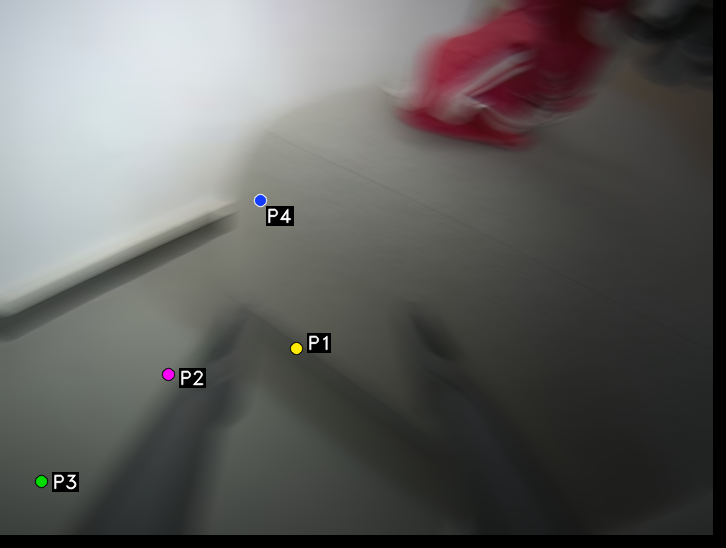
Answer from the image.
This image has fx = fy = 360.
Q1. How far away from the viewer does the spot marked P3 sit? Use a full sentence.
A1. The spot marked P3 lies at roughly 33.8 centimeters from the camera.

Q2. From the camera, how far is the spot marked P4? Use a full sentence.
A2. The spot marked P4 has a depth from the camera of 38.9 centimeters.

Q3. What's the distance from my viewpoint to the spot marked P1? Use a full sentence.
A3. The scene depth at the spot marked P1 is 48.5 centimeters.

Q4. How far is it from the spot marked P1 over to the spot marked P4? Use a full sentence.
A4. A string stretched from the spot marked P1 to the spot marked P4 would measure 20.8 centimeters.

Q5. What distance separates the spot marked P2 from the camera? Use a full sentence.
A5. From the look of it, the spot marked P2 is 47.4 centimeters from the camera.

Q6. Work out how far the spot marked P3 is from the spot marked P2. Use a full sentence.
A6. The distance of the spot marked P3 from the spot marked P2 is about 17.8 centimeters.

